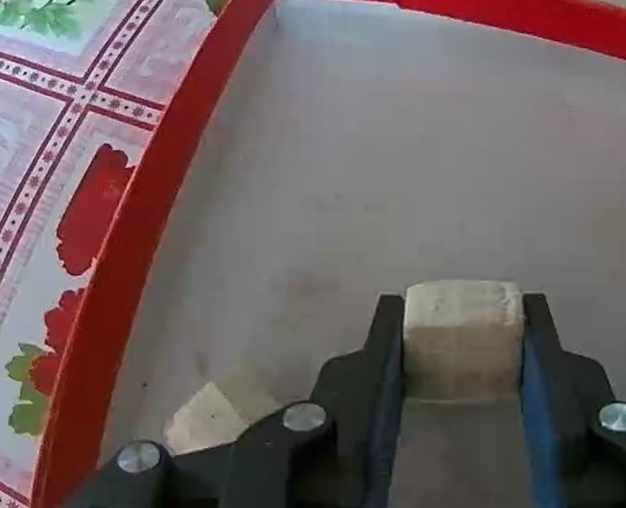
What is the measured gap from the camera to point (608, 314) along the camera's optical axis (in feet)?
0.409

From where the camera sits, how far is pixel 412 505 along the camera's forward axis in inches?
4.46

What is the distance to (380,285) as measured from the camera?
13.4cm

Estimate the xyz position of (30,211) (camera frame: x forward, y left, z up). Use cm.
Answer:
(15.1, 8.6, 0.9)

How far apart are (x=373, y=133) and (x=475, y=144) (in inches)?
1.15

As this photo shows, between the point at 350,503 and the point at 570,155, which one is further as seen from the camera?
the point at 570,155

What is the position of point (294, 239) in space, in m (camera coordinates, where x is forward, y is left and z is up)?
(0.142, 0.005, 0.004)

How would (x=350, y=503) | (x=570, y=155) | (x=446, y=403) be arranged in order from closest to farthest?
(x=350, y=503) → (x=446, y=403) → (x=570, y=155)

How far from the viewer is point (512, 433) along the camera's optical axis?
11.7 cm

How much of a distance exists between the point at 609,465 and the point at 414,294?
0.171 feet

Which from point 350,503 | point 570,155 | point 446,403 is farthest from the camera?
point 570,155

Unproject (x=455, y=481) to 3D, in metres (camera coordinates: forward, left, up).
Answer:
(0.114, -0.029, -0.052)

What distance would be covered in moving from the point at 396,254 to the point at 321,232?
20mm

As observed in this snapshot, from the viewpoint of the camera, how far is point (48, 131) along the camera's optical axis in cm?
16.1

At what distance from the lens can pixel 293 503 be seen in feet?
0.235

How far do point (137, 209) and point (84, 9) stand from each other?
0.107 metres

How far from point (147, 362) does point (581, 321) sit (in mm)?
107

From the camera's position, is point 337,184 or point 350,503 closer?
point 350,503

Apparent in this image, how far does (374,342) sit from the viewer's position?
103 millimetres

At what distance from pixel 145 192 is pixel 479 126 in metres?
0.093

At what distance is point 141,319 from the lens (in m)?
0.130

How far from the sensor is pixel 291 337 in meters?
0.132

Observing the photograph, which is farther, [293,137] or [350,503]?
[293,137]
